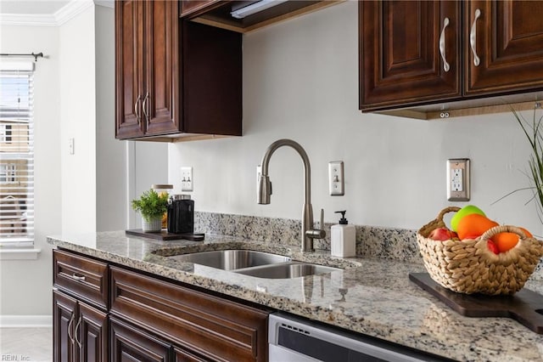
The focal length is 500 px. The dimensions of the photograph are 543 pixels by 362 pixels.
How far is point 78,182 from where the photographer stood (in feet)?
12.8

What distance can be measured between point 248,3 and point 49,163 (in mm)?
2790

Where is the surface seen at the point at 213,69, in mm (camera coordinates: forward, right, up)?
(2363, -274, 526)

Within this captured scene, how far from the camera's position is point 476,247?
109 cm

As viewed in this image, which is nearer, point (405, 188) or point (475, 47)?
point (475, 47)

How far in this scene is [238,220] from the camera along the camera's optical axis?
7.99ft

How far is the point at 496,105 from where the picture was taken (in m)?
1.51

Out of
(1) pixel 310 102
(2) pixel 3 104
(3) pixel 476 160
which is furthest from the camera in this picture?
(2) pixel 3 104

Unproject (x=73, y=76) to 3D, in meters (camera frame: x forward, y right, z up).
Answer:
(3.95, -1.56, 0.82)

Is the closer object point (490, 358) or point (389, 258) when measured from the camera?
point (490, 358)

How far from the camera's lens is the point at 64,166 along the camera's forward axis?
411cm

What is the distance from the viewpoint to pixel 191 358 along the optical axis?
1.56 m

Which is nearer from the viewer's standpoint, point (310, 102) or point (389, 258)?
point (389, 258)

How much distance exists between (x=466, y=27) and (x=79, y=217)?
336 centimetres

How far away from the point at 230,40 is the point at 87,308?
139 cm

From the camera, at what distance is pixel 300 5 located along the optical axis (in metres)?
2.11

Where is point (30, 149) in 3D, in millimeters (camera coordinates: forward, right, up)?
(4156, -1993, 257)

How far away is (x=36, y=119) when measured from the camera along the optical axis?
4141 mm

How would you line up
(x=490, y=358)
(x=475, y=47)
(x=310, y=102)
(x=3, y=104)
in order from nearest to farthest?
(x=490, y=358) < (x=475, y=47) < (x=310, y=102) < (x=3, y=104)

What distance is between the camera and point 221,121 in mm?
2395

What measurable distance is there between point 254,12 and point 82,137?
7.25ft

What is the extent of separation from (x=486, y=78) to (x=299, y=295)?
69 cm

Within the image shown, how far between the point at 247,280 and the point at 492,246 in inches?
25.4
